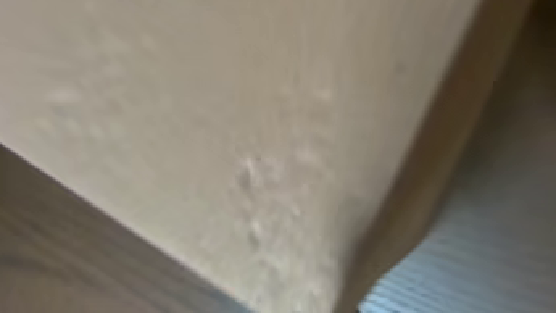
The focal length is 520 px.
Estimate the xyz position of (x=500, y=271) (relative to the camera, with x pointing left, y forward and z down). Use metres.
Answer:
(-0.084, 0.196, 0.044)

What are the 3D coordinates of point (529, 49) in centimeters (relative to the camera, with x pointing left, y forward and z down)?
(-9.2, 19.1, -3.9)

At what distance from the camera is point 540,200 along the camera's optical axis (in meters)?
0.190

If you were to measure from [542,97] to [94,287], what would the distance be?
240mm

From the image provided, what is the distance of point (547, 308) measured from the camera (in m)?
0.189

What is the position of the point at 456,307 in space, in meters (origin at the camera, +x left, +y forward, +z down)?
(-0.070, 0.203, 0.059)

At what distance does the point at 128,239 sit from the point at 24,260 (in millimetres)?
83

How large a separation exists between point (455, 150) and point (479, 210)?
2.5cm

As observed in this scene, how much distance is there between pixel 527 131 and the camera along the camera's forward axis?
0.628 feet

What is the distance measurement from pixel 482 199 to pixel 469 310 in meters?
0.044

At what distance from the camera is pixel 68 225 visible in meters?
0.296

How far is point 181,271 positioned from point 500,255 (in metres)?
0.149

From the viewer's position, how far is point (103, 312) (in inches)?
11.24

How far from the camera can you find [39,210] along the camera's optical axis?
307 mm

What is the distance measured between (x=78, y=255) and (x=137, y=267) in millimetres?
43

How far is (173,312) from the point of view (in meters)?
0.265

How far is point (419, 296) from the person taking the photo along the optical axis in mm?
210

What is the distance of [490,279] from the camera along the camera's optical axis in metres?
0.198
